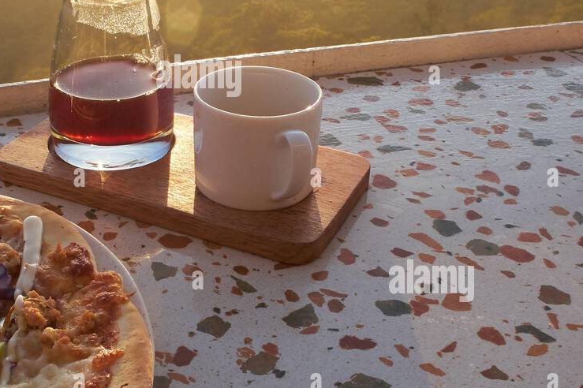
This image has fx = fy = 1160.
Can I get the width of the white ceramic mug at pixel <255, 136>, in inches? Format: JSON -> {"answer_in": 3.1}
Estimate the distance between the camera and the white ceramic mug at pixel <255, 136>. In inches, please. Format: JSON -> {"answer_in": 24.4}
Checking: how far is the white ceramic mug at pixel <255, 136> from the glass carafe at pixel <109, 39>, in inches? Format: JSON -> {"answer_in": 5.5}
